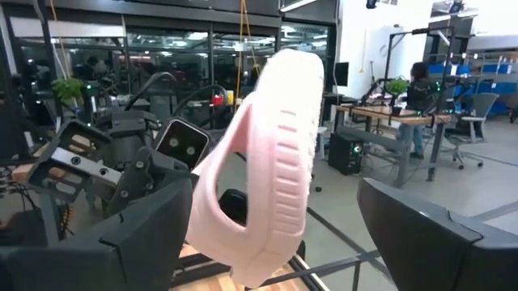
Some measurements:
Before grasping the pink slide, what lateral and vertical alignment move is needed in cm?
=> Left by 0.5 cm; up by 2.2 cm.
